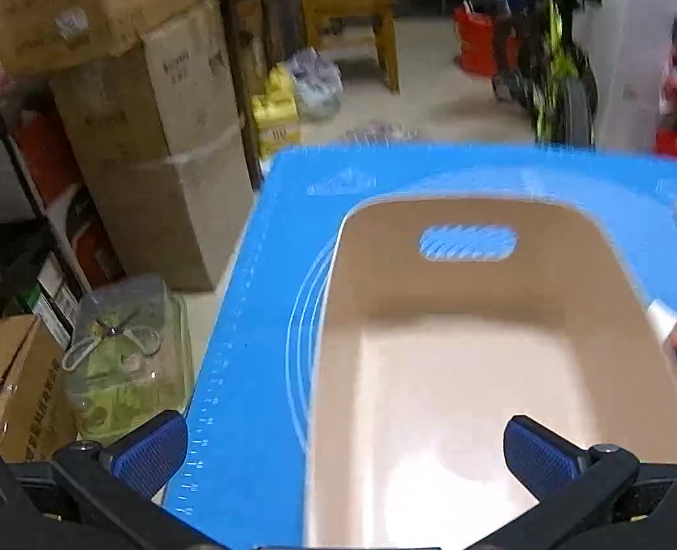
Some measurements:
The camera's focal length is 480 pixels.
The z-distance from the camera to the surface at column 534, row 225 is 366 mm.
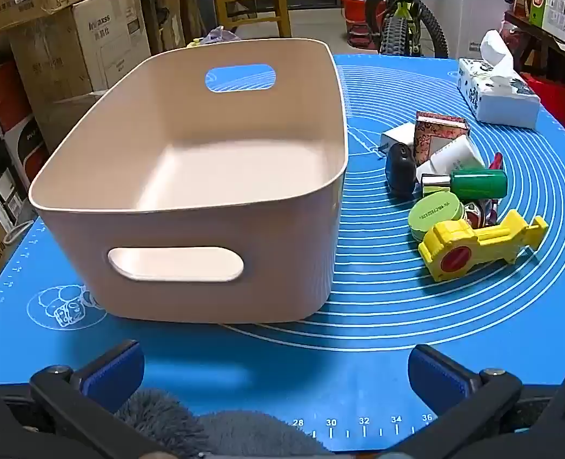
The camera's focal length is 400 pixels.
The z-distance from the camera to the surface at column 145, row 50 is 1207 mm.
